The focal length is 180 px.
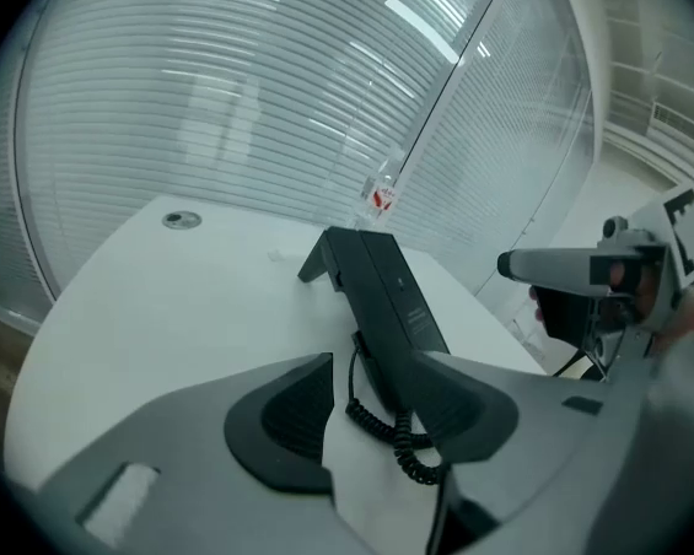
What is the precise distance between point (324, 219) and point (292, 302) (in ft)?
1.01

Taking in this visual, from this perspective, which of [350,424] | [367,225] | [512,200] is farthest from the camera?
[512,200]

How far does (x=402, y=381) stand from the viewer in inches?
6.44

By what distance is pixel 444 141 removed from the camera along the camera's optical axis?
1.332ft

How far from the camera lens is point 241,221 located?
318 mm

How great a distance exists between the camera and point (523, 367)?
0.29 meters

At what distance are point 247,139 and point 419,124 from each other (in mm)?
398

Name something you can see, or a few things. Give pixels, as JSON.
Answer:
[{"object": "cord", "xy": [402, 436]}]

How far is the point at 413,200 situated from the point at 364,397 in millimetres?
530

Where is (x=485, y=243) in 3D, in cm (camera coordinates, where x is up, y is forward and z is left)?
(16.9, 79.9, -71.9)

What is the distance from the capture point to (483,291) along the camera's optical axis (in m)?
1.16

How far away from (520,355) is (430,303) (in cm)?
27.6

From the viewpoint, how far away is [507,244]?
0.90m

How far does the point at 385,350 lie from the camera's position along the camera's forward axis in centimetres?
17.1

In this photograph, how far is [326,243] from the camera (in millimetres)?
192

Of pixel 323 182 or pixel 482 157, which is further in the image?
pixel 482 157

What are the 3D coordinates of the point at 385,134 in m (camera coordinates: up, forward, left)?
(0.348, 0.370, -0.086)

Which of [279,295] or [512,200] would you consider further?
[512,200]
